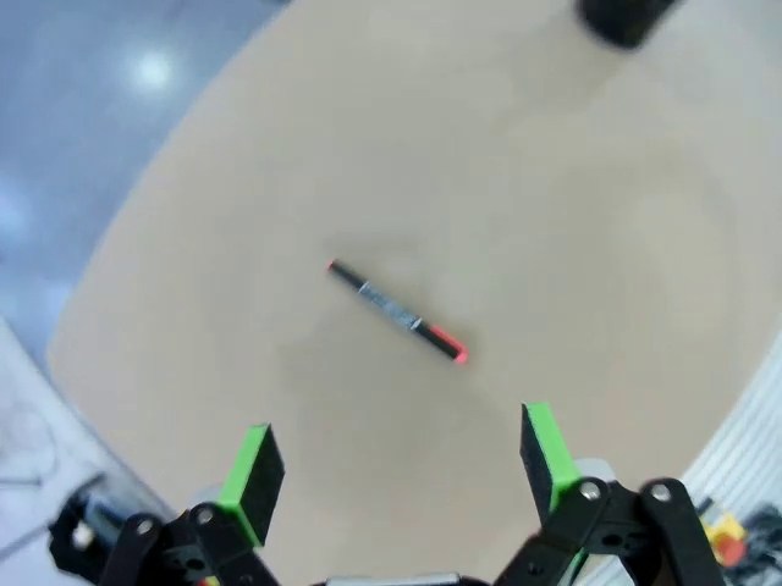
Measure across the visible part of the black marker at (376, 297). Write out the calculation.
Actual span ≈ 13.6 cm
Endpoints: (328, 265), (466, 358)
Span in the image = √((466 − 328)² + (358 − 265)²) = 166 px
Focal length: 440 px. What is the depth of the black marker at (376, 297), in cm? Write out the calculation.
Depth = focal length × actual span / span in the image = 440 × 13.6 / 166 = 36.0 cm
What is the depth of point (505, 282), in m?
0.361
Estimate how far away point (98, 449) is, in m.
1.418
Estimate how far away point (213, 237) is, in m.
0.372
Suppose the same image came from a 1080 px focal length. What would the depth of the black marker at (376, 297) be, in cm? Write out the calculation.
Depth = focal length × actual span / span in the image = 1080 × 13.6 / 166 = 88.5 cm
